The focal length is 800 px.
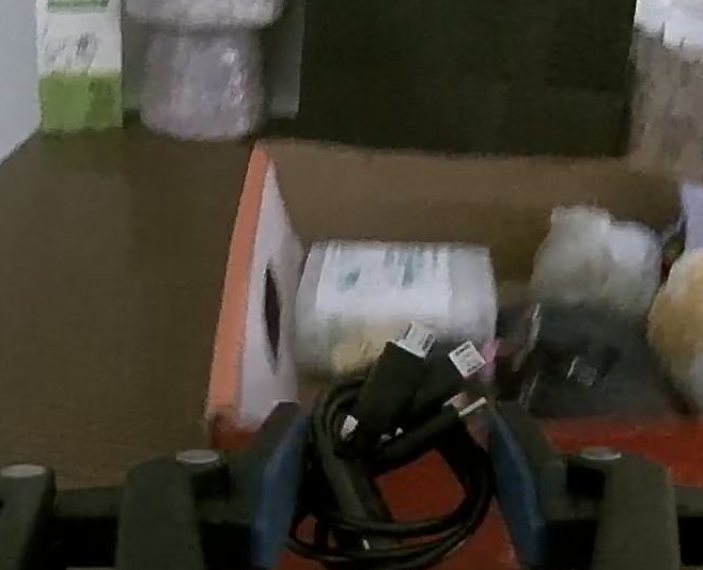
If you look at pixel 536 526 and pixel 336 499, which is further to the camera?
pixel 336 499

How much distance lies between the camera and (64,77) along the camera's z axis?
613mm

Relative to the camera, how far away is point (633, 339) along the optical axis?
0.33m

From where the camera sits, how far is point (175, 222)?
0.49 m

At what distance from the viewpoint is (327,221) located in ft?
1.41

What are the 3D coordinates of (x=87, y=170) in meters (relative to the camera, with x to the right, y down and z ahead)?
(-0.195, -0.082, 0.561)

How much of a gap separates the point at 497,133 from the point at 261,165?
0.929 feet

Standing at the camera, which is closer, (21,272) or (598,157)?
(21,272)

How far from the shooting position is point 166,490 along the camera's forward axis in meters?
0.09

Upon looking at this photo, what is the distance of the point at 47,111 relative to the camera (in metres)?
0.62

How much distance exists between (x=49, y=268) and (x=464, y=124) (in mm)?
338

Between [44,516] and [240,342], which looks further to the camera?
[240,342]

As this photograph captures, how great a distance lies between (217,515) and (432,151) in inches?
21.58

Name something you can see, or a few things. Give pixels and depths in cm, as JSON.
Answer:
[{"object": "orange box", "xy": [248, 301], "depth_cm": 27.7}]

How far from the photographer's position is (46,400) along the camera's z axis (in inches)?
12.94

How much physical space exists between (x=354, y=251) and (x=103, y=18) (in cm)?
36.8

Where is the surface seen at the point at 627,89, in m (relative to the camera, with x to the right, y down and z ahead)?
(0.225, -0.158, 0.610)

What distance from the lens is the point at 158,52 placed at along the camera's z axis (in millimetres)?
608
